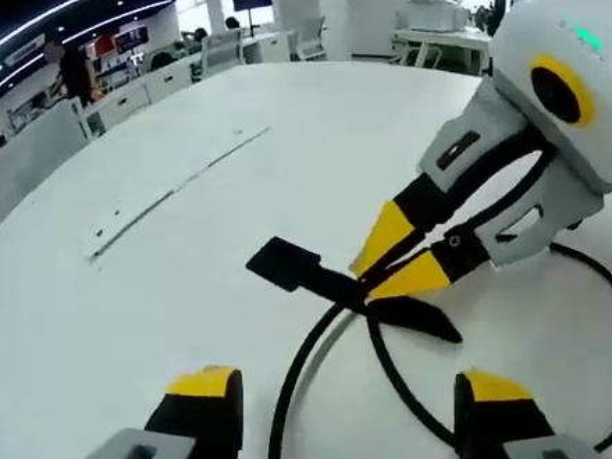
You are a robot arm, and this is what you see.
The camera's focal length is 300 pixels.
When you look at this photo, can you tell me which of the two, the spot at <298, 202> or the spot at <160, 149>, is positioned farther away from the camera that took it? The spot at <160, 149>.
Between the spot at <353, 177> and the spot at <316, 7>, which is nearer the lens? The spot at <353, 177>.
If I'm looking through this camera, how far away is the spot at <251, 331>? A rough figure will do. 16 centimetres.
